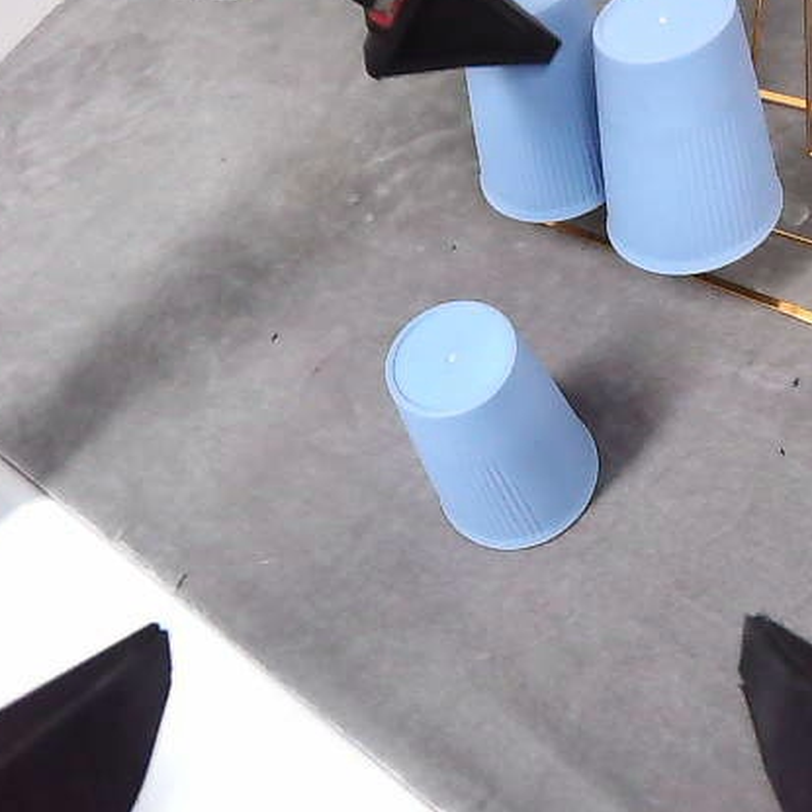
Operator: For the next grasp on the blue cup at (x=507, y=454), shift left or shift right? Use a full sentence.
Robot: With respect to the fingers, the blue cup at (x=507, y=454) is located on the right.
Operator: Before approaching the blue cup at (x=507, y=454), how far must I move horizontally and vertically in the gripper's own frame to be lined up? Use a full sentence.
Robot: To center the blue cup at (x=507, y=454) on the tool axis, the gripper moves 0.021 metres to the right and 0.067 metres down.
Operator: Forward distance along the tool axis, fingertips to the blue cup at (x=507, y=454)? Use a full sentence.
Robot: Depth-wise, along the approach, the blue cup at (x=507, y=454) lies in front of the fingers by 0.235 metres.
